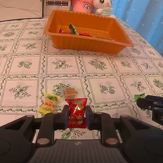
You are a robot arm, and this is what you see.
(1) From this vantage point, how far off is the spot at pixel (160, 121)?
[A] 65 mm [B] 33 mm [C] 129 mm
Solution: C
(2) Say how far the spot at pixel (4, 27) is from the spot at pixel (24, 84).
[A] 1301 mm [B] 365 mm [C] 851 mm [D] 557 mm
Solution: B
(3) From where the camera stands, is the spot at pixel (24, 84) or the red snack packet at pixel (77, 113) closer?
[A] the red snack packet at pixel (77, 113) [B] the spot at pixel (24, 84)
Solution: A
(4) Determine whether the spot at pixel (4, 27) is positioned at a distance of less than 200 mm from the camera.
[A] No [B] Yes
Solution: A
